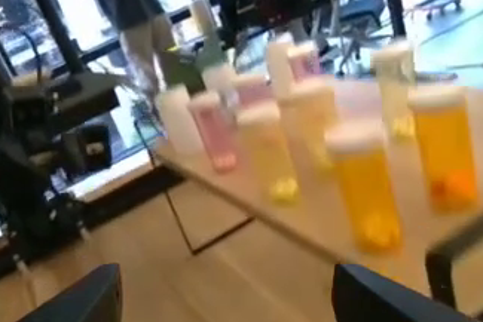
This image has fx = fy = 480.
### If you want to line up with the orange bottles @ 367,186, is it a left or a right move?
I'm going with right.

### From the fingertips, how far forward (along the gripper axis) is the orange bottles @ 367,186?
Approximately 11 centimetres.

